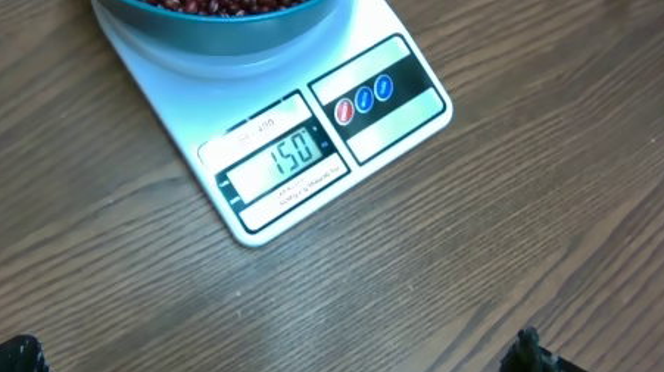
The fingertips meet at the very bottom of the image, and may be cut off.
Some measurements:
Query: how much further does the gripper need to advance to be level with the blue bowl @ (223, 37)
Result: 145 mm.
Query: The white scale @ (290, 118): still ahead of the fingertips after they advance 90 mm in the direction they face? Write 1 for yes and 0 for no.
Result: 1
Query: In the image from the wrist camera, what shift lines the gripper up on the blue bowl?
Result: Left by 25 mm, up by 43 mm.
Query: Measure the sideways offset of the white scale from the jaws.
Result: Right by 5 mm.
